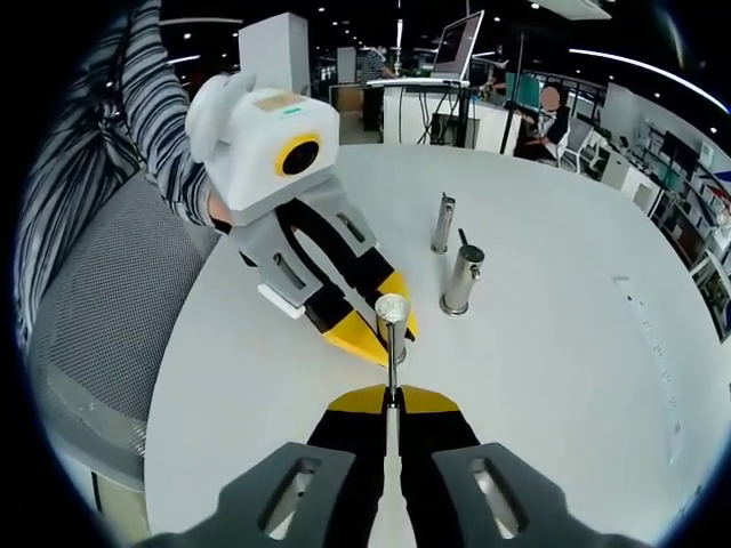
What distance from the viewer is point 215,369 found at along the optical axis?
0.538 ft

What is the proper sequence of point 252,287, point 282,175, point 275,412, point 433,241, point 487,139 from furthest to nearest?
point 487,139, point 433,241, point 252,287, point 275,412, point 282,175

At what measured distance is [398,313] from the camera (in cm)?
12.8

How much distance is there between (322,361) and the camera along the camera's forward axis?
0.18m

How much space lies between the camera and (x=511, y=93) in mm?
1155

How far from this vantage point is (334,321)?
5.30 inches

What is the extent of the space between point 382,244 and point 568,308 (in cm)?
22.3

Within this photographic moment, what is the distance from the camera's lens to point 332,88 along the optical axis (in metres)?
3.57

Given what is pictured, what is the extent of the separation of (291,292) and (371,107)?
3.93m

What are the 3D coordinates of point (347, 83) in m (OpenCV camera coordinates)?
(-0.623, -3.765, 3.485)

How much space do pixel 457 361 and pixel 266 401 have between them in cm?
15.1

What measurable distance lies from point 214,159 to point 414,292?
0.19 meters

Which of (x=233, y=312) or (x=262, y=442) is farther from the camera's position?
(x=233, y=312)

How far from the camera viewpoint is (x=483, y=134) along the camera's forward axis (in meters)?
1.60

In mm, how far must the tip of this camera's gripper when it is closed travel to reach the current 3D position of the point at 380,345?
28

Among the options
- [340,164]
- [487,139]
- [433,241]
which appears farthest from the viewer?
[487,139]

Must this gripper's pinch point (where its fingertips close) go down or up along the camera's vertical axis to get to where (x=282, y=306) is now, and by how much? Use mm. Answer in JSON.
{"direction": "up", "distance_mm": 46}

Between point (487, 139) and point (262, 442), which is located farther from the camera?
point (487, 139)

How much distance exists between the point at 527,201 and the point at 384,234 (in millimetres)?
276

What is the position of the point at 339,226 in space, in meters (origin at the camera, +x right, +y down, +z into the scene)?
(-0.027, -0.035, 0.156)

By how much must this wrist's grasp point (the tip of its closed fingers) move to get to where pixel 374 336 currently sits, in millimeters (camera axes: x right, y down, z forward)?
(-8, -28, 17)

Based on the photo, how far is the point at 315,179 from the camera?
0.14 m

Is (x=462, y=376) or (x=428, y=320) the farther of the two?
(x=428, y=320)

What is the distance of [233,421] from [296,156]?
7.38 inches

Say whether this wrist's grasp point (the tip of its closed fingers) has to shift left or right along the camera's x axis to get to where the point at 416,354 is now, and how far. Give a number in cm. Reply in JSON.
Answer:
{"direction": "right", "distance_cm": 2.4}

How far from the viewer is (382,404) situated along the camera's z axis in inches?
3.46

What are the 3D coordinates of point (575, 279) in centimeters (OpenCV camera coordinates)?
(24.5, -0.1, 23.2)
